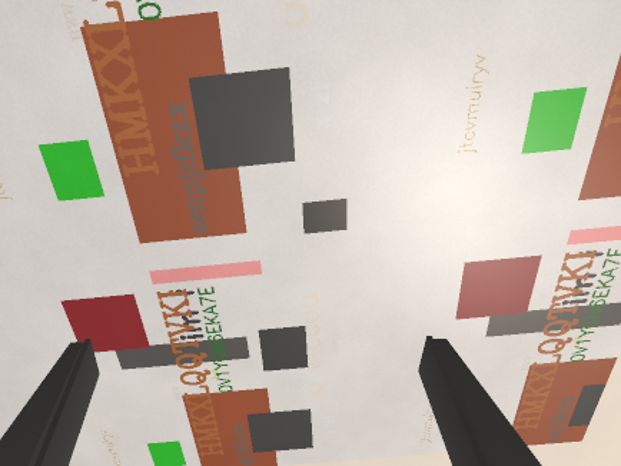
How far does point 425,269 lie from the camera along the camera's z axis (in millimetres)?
180

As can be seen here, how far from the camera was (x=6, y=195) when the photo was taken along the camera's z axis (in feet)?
0.477

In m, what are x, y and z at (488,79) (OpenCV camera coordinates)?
(0.049, -0.043, 0.146)

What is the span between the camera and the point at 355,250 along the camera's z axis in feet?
0.565

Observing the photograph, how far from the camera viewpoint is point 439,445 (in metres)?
0.237

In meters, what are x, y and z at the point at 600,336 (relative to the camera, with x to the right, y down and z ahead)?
(0.114, 0.041, 0.208)

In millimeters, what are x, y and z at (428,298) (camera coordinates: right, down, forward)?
(43, 24, 187)

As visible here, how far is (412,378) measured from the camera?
0.689ft

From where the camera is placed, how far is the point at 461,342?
0.202 meters

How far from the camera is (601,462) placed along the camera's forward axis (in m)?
0.257

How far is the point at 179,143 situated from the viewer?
0.144m

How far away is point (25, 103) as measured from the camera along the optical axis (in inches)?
5.20

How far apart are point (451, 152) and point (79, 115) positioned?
111mm
